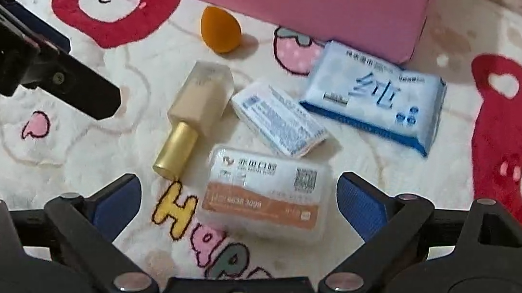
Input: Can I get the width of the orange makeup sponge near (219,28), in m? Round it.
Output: 0.04 m
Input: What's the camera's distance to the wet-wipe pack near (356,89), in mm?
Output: 309 mm
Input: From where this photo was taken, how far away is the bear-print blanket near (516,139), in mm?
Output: 260 mm
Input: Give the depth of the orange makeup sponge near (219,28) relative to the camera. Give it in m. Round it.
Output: 0.35 m
